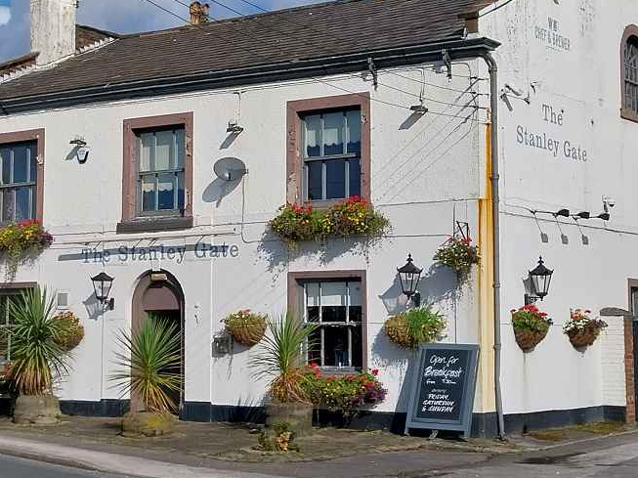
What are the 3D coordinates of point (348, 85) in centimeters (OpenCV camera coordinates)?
(51, -267, 2122)

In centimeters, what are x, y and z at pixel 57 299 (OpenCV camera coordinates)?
(-522, 121, 2427)

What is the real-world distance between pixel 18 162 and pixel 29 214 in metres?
1.17

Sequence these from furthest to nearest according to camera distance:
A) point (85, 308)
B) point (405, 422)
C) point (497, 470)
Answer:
point (85, 308) → point (405, 422) → point (497, 470)

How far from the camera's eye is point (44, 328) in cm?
2267

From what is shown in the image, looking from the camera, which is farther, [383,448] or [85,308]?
[85,308]

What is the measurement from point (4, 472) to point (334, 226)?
25.5 ft

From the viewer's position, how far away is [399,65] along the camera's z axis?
67.9 feet

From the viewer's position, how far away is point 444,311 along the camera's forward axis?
795 inches

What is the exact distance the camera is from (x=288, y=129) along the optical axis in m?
21.7

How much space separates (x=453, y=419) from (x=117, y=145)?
876cm

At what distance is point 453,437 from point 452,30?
22.2 feet

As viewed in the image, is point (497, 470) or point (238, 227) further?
point (238, 227)

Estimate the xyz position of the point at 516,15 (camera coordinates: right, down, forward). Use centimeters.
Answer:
(339, -384, 2095)

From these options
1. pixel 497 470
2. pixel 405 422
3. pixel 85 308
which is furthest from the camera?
pixel 85 308

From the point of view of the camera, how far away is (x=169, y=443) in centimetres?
1940

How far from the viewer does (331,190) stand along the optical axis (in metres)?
21.6

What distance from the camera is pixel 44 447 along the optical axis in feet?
60.2

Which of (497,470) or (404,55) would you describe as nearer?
(497,470)

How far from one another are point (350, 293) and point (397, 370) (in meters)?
1.64

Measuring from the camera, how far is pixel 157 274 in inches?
910

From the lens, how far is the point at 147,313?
23415 millimetres

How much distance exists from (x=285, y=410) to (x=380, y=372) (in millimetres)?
2069
